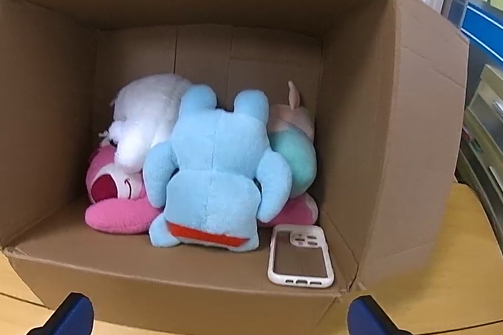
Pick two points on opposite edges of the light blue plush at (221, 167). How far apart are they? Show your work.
Physical span ≈ 18.7 cm
Opposite edges: (144, 163), (290, 172)
Span in the image = √((290 - 144)² + (172 - 163)²) = 146 px
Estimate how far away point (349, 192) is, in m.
0.35
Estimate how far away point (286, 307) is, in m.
0.33
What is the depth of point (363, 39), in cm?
29.5
